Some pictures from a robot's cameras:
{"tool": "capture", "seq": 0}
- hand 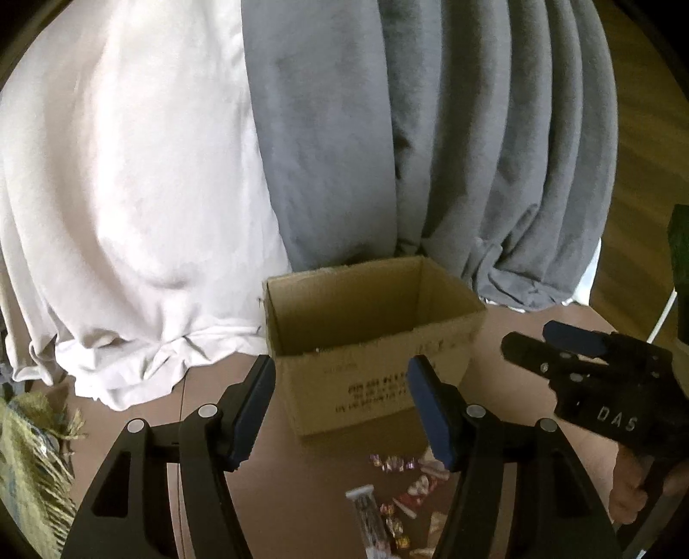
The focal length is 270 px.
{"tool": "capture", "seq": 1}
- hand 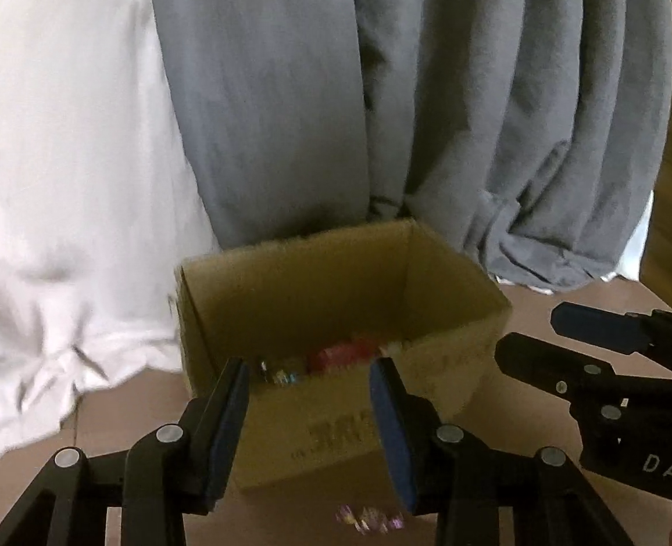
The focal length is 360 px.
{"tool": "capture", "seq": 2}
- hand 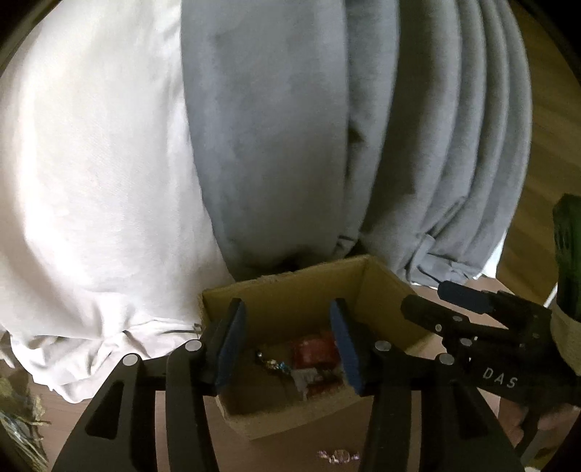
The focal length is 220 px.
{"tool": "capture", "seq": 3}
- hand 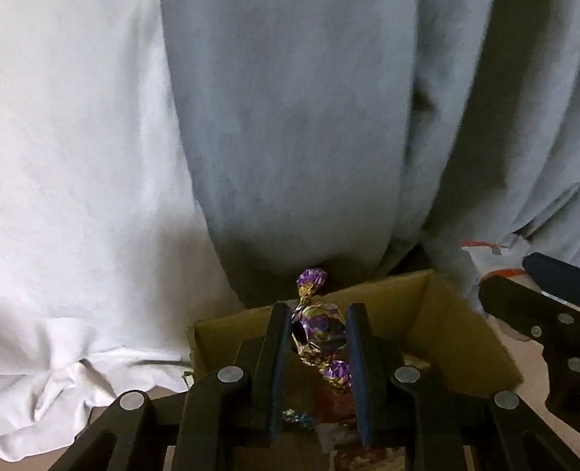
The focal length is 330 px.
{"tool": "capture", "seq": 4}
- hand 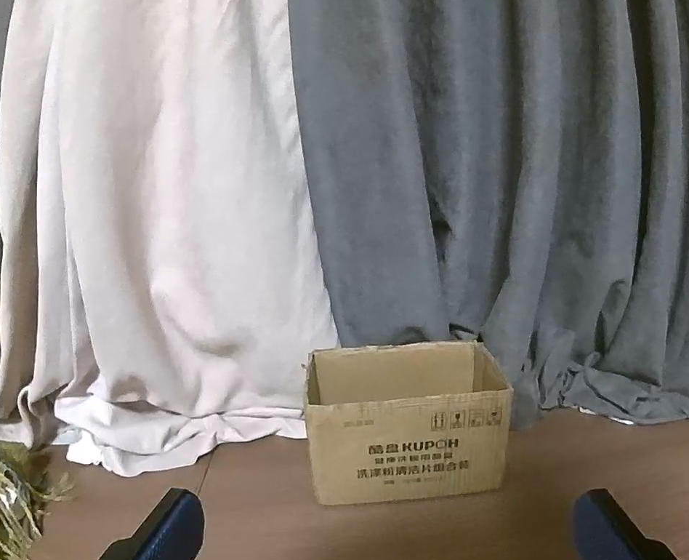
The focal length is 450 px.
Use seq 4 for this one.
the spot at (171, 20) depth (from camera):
19.0 in.
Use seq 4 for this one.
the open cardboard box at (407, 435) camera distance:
18.2 in.
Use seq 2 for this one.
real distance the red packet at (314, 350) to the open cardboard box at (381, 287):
5.3 in.
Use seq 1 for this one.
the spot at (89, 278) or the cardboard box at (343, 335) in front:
The spot at (89, 278).
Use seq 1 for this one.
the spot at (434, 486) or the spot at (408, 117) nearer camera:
The spot at (434, 486).
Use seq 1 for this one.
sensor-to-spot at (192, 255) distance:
11.8 in.
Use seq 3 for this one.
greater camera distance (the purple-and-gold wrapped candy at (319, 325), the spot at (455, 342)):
The spot at (455, 342).
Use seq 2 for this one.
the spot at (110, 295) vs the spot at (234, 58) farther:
The spot at (110, 295).
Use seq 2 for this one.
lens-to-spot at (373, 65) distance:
6.3 in.
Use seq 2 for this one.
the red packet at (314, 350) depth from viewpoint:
11.9 in.
